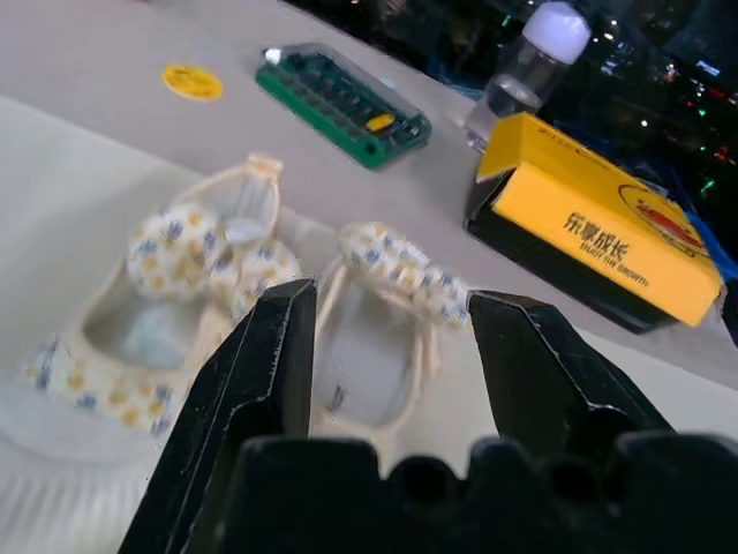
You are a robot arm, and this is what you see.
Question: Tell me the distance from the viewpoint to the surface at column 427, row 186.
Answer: 39.8 cm.

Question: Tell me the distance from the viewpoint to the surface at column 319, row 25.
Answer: 55.2 cm.

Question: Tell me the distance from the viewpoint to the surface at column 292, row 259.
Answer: 19.8 cm.

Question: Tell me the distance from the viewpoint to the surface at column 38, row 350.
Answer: 17.3 cm.

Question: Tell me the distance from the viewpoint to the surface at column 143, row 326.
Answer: 18.9 cm.

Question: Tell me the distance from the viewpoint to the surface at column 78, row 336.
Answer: 17.5 cm.

